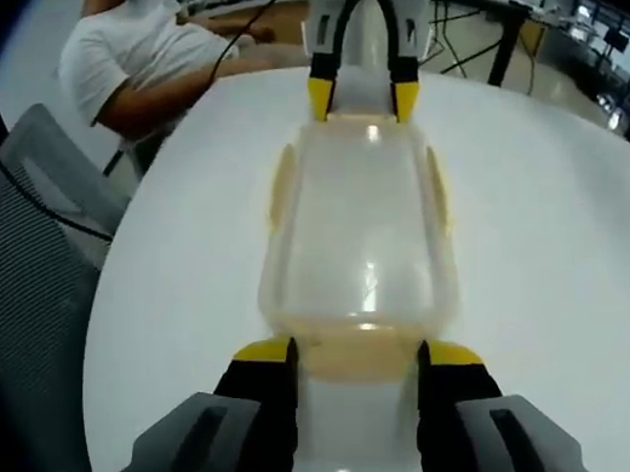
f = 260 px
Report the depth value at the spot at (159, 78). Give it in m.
roughly 0.444 m

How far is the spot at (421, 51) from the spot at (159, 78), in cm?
roughly 59.6 cm

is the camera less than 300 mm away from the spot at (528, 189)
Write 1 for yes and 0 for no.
1

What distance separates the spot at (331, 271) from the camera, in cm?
roughly 14.3 cm

